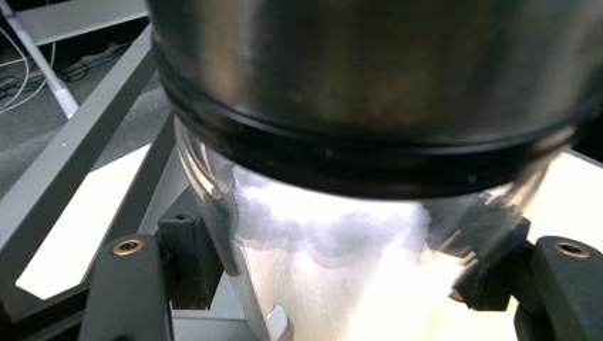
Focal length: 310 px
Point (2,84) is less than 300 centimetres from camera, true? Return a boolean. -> true
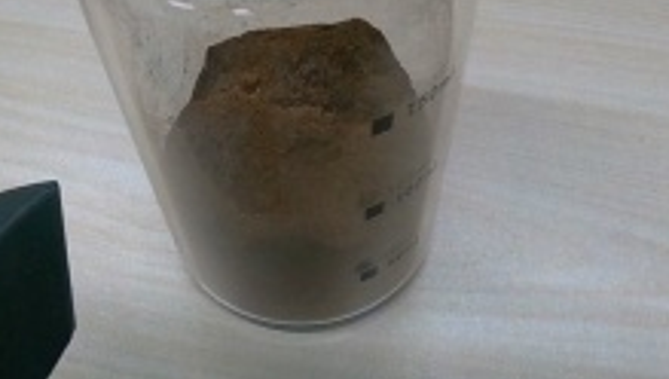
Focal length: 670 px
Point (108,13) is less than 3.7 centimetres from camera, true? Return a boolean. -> false
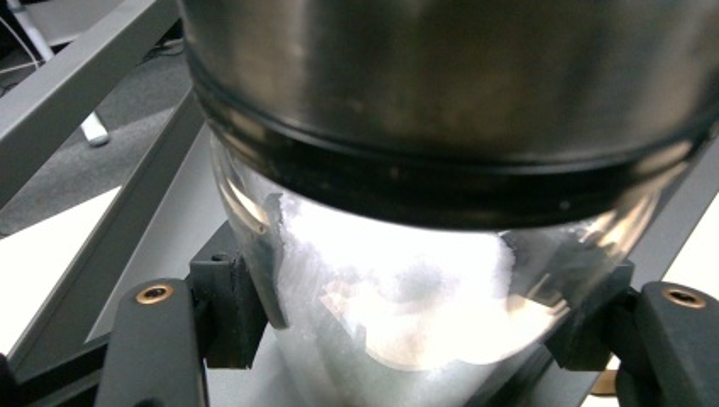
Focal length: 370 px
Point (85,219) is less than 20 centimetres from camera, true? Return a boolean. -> false
